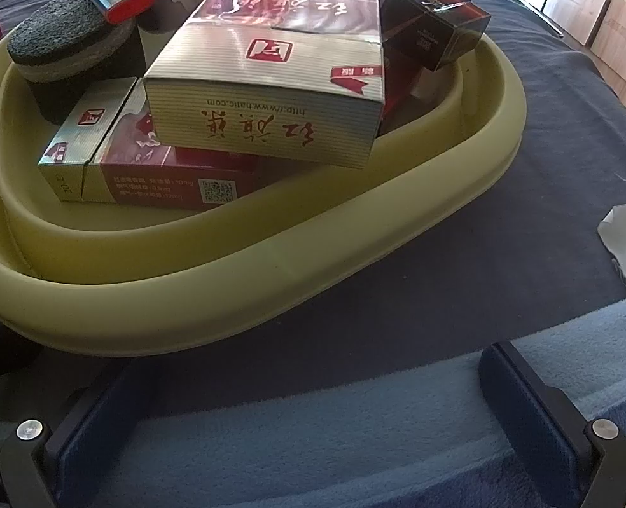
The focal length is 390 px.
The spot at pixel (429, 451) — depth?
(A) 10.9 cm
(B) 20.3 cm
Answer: A
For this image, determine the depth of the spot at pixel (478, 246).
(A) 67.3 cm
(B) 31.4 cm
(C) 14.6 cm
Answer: C
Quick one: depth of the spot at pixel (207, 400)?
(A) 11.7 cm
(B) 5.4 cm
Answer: A
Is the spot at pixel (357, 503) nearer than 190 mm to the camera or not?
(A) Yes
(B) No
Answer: A
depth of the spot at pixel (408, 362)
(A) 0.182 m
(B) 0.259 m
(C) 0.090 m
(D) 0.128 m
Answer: D
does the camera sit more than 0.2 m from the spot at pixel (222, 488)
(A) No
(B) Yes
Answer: A
